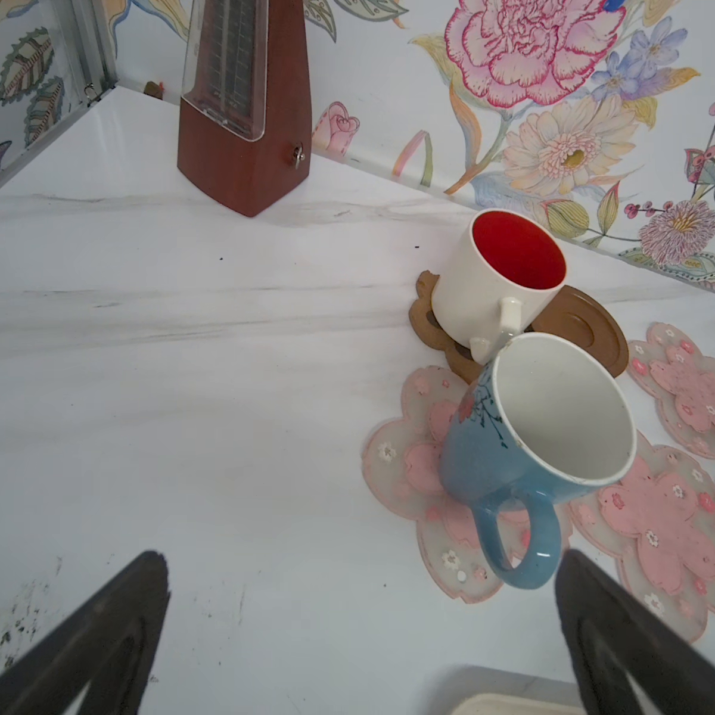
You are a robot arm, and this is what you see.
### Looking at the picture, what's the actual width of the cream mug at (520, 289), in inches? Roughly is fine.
3 inches wide.

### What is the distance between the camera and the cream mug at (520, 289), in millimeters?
280 millimeters from the camera.

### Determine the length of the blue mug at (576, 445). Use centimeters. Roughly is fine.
Around 11 centimeters, longest side.

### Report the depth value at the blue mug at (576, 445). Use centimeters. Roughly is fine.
Approximately 23 centimeters.

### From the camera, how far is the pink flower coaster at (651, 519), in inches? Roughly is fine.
Around 12 inches.

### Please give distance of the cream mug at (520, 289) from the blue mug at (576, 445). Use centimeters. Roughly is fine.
roughly 10 centimeters

